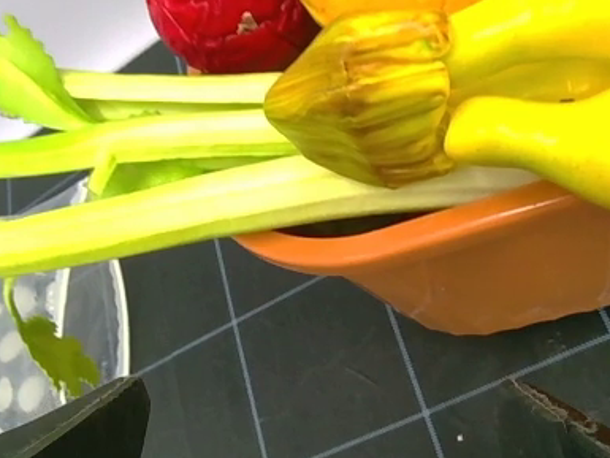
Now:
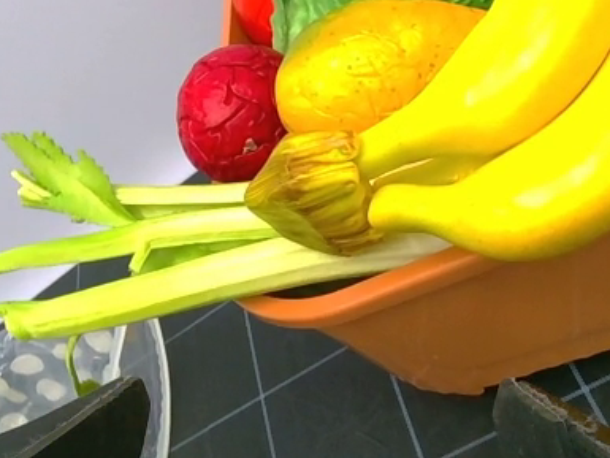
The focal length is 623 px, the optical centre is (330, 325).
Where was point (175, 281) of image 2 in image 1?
[152, 209]
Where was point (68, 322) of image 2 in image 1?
[7, 260]
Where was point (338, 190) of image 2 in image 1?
[418, 105]
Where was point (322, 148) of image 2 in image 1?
[400, 37]
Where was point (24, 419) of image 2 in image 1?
out of view
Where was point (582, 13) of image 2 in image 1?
out of view
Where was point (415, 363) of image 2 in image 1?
[438, 308]
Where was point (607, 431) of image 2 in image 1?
on the gripper
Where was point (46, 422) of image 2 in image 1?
on the gripper
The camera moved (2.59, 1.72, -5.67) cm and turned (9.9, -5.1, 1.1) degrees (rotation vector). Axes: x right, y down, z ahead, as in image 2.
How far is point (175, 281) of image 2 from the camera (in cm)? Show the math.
In image 1: (152, 209)
Lens distortion: small
With the camera's turn undone = (152, 209) rotated by (-9.9, 5.1, -1.1) degrees = (212, 322)
Shift in y = 322 - 281 = 41 px
Pixels from centre = 322 - 325 = -3 px
Depth = (focal length * move down - pixels from centre * move ahead) / shift = (623 * 1.72 - (-3) * (-5.67)) / 41 = (1071.56 - 17.01) / 41 = 1054.55 / 41 = 25.7 cm
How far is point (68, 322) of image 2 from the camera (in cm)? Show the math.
In image 1: (7, 260)
Lens distortion: small
With the camera's turn undone = (7, 260) rotated by (-9.9, 5.1, -1.1) degrees = (75, 374)
Shift in y = 374 - 322 = 52 px
Pixels from centre = 374 - 325 = 49 px
Depth = (focal length * move down - pixels from centre * move ahead) / shift = (623 * 1.72 - 49 * (-5.67)) / 52 = (1071.56 - (-277.83)) / 52 = 1349.39 / 52 = 25.9 cm
